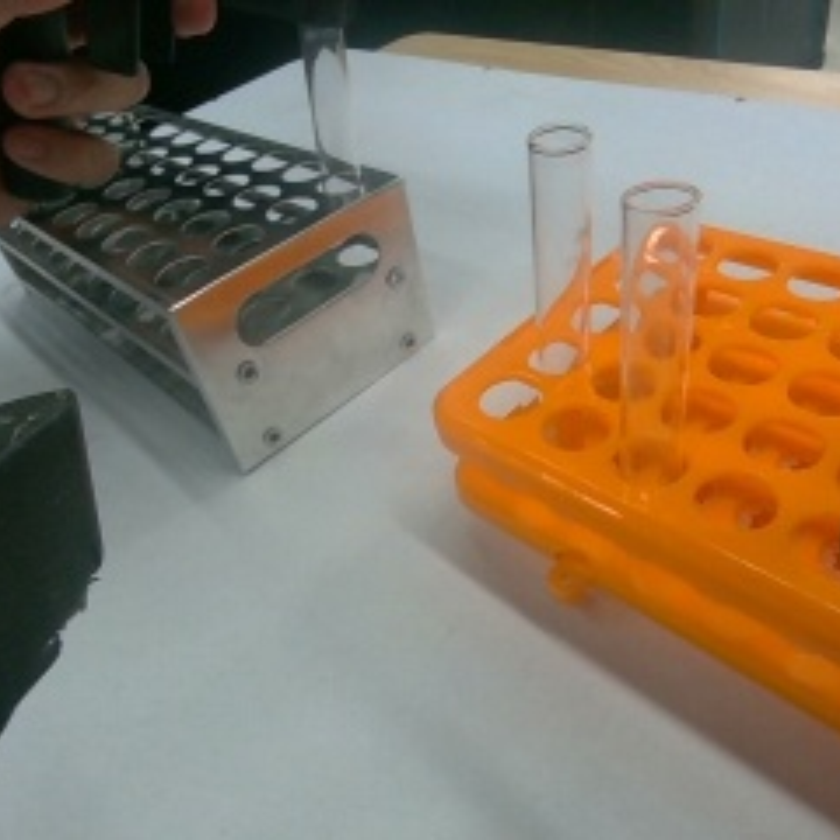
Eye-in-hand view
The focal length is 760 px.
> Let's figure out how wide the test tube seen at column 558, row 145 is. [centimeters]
approximately 1.4 cm
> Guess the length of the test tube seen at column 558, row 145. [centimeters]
approximately 6.9 cm
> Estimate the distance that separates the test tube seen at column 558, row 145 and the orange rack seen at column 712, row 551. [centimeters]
approximately 9.9 cm
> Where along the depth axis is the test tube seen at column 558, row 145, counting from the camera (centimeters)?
approximately 17.7 cm
